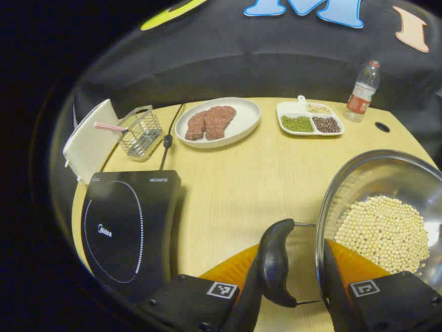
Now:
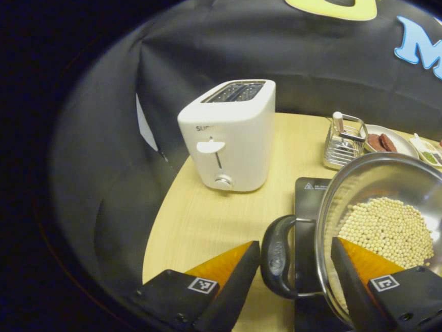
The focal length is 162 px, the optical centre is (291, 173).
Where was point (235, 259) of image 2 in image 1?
on the gripper
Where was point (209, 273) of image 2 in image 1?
on the gripper
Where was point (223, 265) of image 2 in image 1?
on the gripper
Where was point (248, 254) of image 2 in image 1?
on the gripper
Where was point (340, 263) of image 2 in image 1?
on the gripper
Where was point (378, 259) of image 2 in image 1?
on the gripper
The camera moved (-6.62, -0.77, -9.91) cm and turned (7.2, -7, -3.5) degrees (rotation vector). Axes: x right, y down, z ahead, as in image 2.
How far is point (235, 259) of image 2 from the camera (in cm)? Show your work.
Match in image 1: it moves with the camera, so can't triangulate
Depth ≈ 10.1 cm
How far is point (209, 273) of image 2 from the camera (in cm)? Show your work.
Match in image 1: it moves with the camera, so can't triangulate
Depth ≈ 7.6 cm
